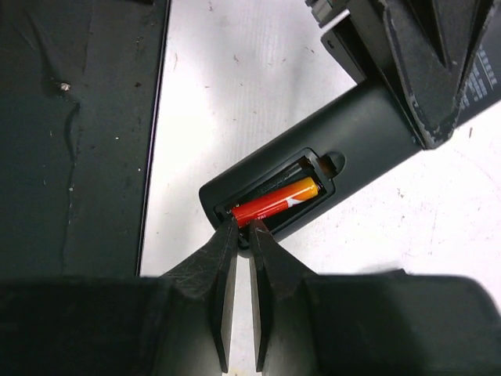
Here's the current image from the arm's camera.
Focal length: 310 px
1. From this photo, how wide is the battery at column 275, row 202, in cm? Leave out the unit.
1.0
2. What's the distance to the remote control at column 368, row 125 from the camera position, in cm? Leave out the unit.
14.7
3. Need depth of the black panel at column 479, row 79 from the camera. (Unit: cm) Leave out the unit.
14.6
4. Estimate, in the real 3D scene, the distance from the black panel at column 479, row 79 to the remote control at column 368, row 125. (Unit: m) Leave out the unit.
0.058
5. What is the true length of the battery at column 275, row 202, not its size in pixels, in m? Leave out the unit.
0.041
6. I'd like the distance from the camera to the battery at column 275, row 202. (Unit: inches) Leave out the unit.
5.8
